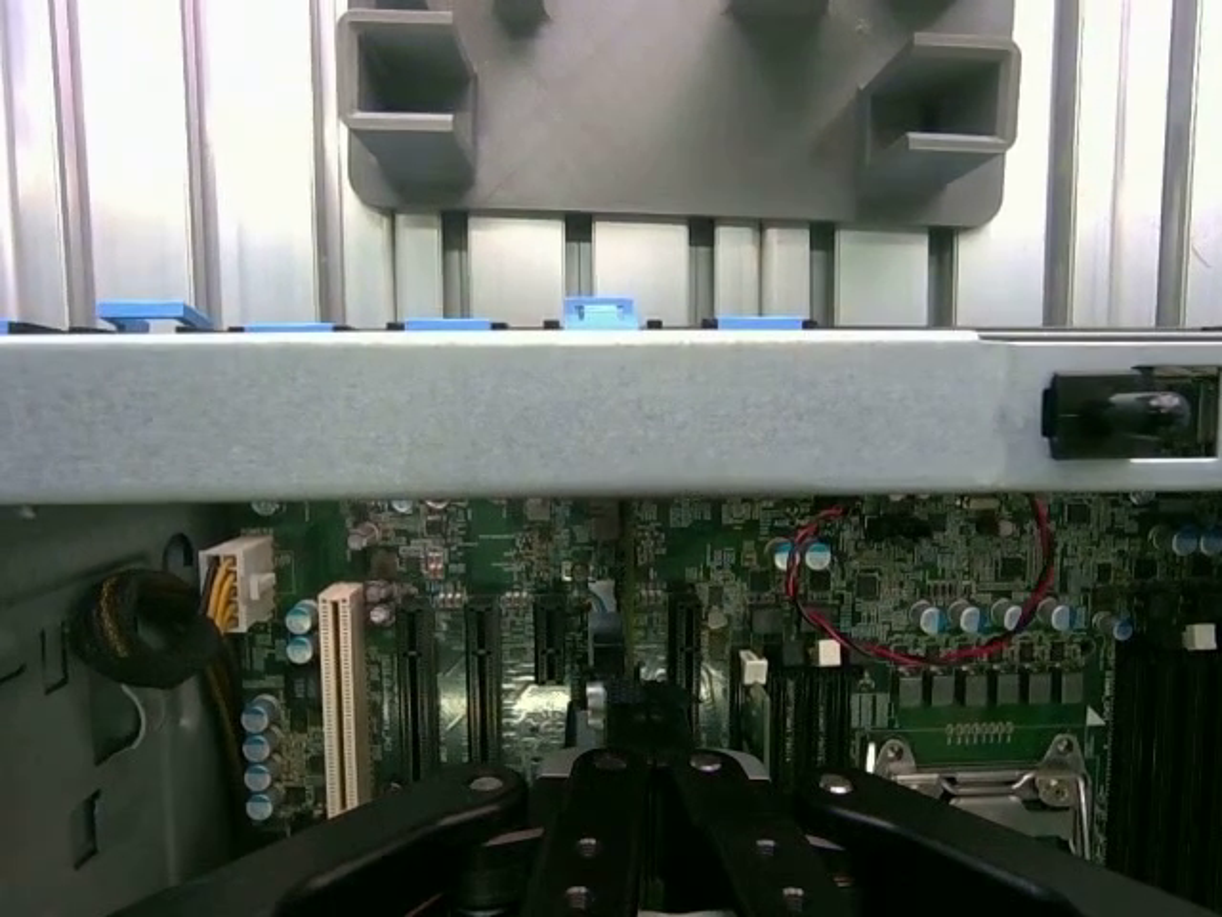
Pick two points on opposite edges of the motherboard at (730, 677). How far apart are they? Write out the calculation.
True size ≈ 27.4 cm
Opposite edges: (243, 677), (1114, 677)
Apparent size = 1114 - 243 = 871 px
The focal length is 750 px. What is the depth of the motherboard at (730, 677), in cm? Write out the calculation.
Distance = focal length · true size / apparent size = 750 · 27.4 / 871 = 23.6 cm
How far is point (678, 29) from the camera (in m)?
0.234
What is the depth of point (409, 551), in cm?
22.8
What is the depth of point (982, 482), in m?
0.079
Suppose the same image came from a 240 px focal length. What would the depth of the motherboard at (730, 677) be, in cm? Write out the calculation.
Distance = focal length · true size / apparent size = 240 · 27.4 / 871 = 7.5 cm
